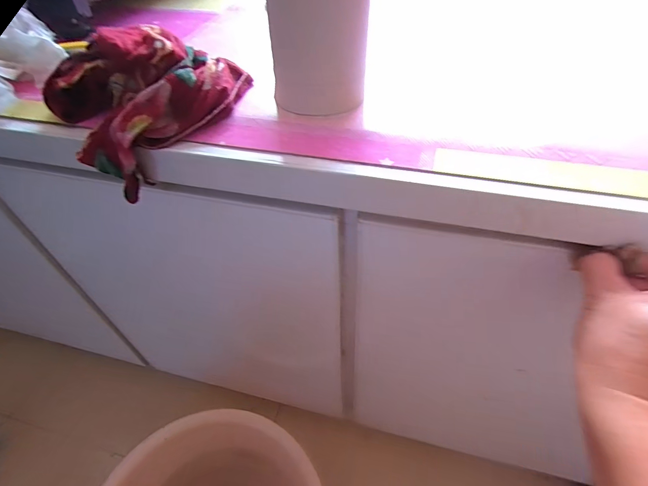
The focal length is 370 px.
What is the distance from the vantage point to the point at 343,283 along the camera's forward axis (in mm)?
423

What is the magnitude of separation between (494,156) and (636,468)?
0.672 feet

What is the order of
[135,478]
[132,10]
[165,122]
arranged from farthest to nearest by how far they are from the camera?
[135,478] → [132,10] → [165,122]

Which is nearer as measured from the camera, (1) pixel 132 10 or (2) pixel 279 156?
(2) pixel 279 156

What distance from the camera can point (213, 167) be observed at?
312mm

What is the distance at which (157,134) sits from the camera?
1.038 feet

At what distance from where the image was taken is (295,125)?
31.9cm

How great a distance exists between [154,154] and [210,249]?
0.573 metres

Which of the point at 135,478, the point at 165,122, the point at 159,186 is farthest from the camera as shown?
the point at 135,478

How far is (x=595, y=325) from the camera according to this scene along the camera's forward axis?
233 mm

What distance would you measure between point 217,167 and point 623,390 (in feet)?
1.038

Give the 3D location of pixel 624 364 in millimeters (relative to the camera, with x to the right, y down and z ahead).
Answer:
(175, 71, 215)

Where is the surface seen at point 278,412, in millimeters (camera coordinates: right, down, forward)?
(-101, 374, 813)

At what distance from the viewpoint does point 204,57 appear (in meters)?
0.344

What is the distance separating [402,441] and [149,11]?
2.841ft

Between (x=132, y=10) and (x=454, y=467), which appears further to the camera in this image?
(x=454, y=467)

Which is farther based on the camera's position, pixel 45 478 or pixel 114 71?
pixel 45 478

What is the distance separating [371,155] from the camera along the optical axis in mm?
290

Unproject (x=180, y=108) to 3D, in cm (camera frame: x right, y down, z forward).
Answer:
(-12.3, -11.5, 31.6)

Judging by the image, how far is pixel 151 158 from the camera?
12.68 inches

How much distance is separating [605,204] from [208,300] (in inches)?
33.96

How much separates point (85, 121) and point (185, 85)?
0.119 metres

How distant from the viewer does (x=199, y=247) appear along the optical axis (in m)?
0.867
